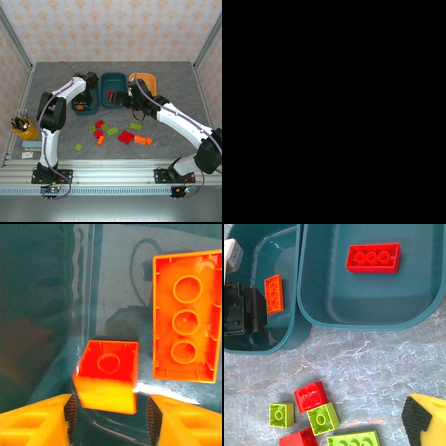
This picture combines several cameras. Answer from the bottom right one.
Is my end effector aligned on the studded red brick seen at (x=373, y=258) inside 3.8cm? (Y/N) N
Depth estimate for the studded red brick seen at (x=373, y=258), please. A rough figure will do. Approximately 28cm
